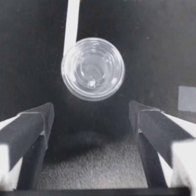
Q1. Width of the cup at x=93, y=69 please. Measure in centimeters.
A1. about 5.3 cm

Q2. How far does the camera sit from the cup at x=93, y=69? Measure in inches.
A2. about 8.4 in

